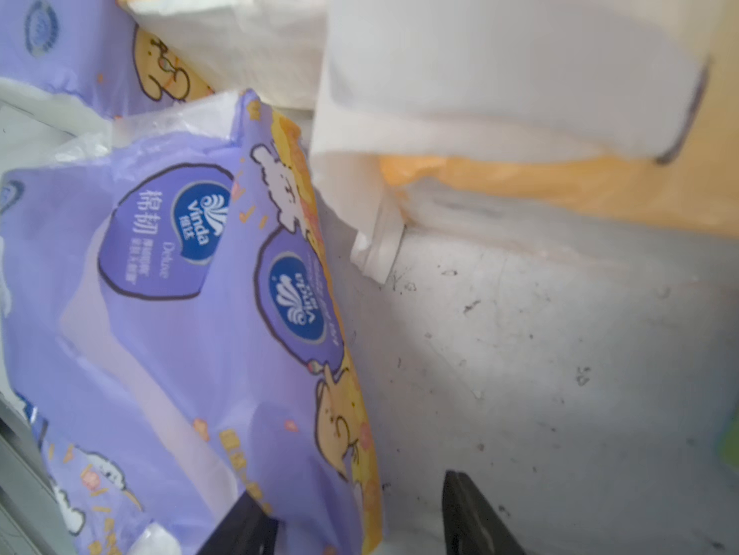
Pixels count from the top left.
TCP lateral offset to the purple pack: Left: 4.2 cm.
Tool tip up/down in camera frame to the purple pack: Up.
